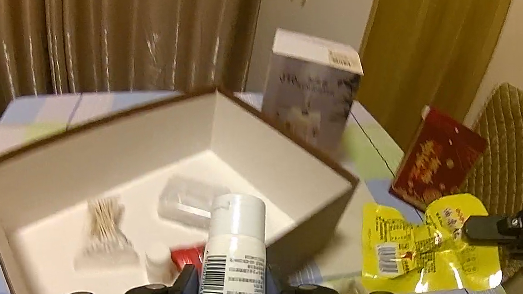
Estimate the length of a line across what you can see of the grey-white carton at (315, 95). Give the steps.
True size ~ 13.6 cm
Edge pixels: (265, 83), (353, 105)
Size in the image = sqrt((353 - 265)**2 + (105 - 83)**2) = 91 px
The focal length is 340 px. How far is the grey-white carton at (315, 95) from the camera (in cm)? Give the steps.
Depth = focal length * true size / size in the image = 340 * 13.6 / 91 = 50.8 cm
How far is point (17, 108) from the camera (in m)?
0.572
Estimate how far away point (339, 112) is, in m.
0.496
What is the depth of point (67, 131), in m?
0.359
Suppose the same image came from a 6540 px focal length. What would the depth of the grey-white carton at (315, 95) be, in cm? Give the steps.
Depth = focal length * true size / size in the image = 6540 * 13.6 / 91 = 977.4 cm
